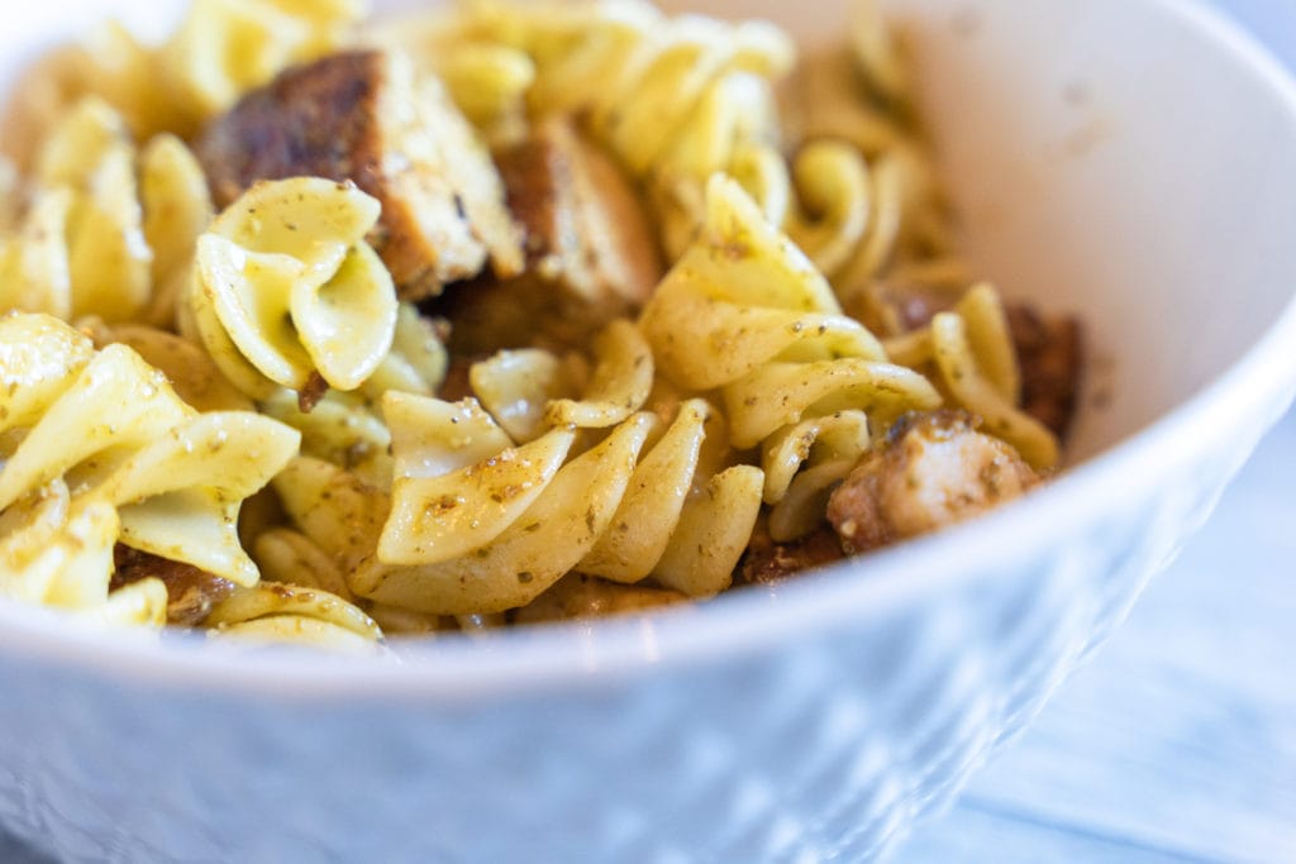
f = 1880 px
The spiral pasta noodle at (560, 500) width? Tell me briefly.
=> 1.5 cm, roughly.
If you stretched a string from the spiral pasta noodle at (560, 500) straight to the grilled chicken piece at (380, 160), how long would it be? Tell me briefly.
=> roughly 4.8 cm
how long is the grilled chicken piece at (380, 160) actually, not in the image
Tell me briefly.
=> Looks like 3.6 cm.
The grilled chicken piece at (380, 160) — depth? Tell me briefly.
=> Approximately 21.1 cm.
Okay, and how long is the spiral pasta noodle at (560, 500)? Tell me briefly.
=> It comes to about 3.7 cm.
